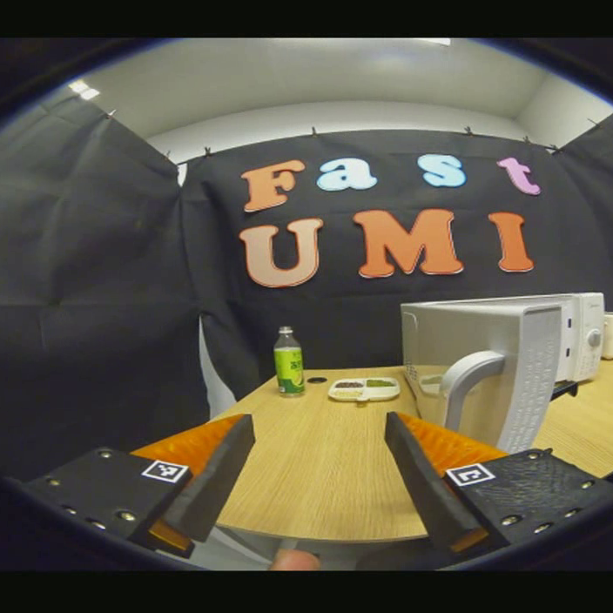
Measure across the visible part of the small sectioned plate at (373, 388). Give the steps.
True size ≈ 17.5 cm
Opposite edges: (327, 392), (399, 387)
Apparent size = √((399 - 327)² + (392 - 387)²) = 72 px
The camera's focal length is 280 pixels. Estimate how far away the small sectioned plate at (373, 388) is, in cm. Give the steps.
Depth = focal length × true size / apparent size = 280 × 17.5 / 72 = 68.1 cm
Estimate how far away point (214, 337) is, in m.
1.136
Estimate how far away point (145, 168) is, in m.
0.975
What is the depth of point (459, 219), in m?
0.971
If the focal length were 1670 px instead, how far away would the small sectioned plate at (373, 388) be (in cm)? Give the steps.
Depth = focal length × true size / apparent size = 1670 × 17.5 / 72 = 405.9 cm
